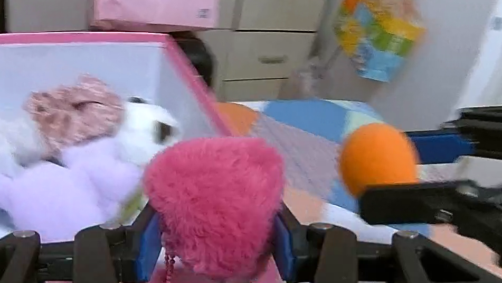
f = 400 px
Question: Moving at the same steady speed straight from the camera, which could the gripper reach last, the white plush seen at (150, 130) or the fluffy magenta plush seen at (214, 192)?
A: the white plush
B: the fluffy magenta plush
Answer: A

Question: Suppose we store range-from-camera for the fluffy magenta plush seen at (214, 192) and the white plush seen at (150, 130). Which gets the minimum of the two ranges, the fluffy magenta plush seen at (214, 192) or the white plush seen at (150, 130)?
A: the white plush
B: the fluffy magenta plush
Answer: B

